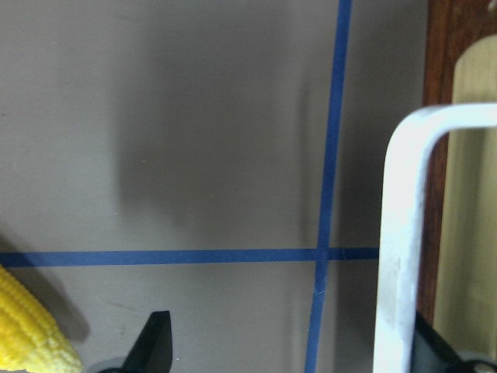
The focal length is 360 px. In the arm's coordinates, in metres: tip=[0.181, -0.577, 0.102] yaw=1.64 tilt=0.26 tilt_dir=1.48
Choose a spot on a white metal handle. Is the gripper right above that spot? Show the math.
White metal handle: pixel (400, 233)
Spot straight below the gripper: (231, 245)
Offset right in the picture ~ 0.036 m
Offset up in the picture ~ 0.044 m
Picture right, in the arm's axes = (cos(yaw), sin(yaw)) = (cos(1.64), sin(1.64)) = (-0.069, 0.998)
Picture up, in the arm's axes = (-sin(yaw), cos(yaw)) = (-0.998, -0.069)
Move = offset right * picture right + offset up * picture up = 0.036 * (-0.069, 0.998) + 0.044 * (-0.998, -0.069) = (-0.046, 0.033) m
New position = tip + move = (0.181, -0.577) + (-0.046, 0.033) = (0.135, -0.544) m
Length of the move = sqrt((-0.046)**2 + 0.033**2) = 0.057 m
Lined up (within 0.02 m)? 0.057 >= 0.02, so no
